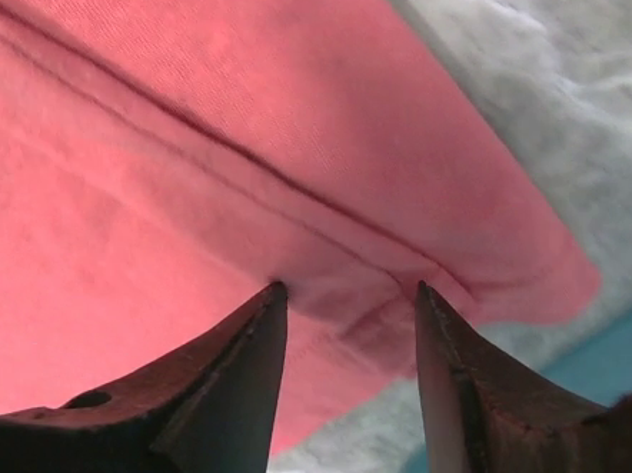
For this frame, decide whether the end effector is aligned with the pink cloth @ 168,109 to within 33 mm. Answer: no
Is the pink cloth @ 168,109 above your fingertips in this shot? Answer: yes
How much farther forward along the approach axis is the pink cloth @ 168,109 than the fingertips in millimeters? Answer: 14 mm
